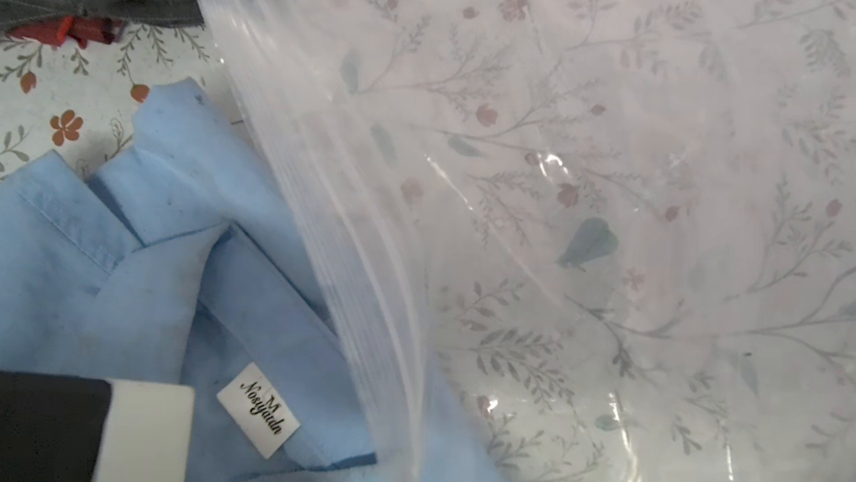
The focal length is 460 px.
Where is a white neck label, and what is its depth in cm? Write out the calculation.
Position in the image: (258, 420)
Endpoints: (234, 378), (284, 442)
Span in the image = sqrt((284 - 234)**2 + (442 - 378)**2) = 81 px
Physical span ~ 3.0 cm
Distance = focal length * physical span / span in the image = 460 * 3.0 / 81 = 17.0 cm
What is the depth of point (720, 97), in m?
0.243
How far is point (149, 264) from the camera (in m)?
0.175
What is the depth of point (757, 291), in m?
0.226
